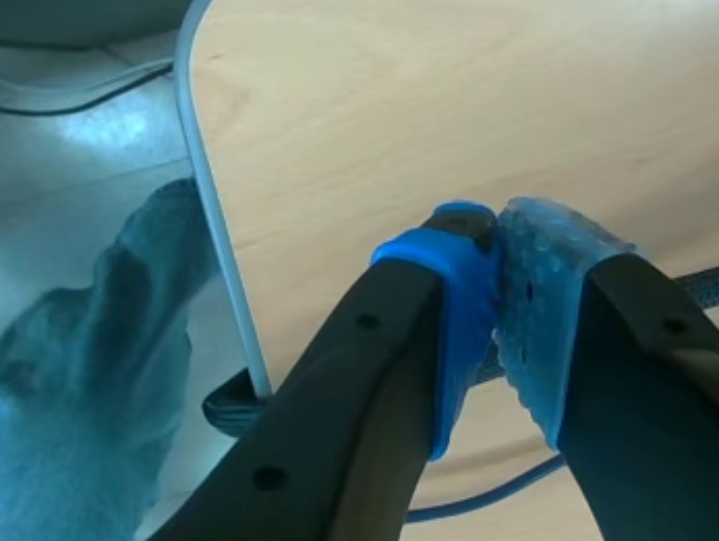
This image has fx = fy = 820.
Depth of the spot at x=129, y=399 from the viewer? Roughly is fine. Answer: About 669 millimeters from the camera.
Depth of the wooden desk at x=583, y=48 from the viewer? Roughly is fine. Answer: About 305 millimeters from the camera.
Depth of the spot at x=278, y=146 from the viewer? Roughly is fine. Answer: About 326 millimeters from the camera.
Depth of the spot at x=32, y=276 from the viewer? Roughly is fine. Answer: About 1156 millimeters from the camera.
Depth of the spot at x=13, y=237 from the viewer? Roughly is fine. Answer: About 1146 millimeters from the camera.
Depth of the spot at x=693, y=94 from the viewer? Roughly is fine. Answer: About 304 millimeters from the camera.
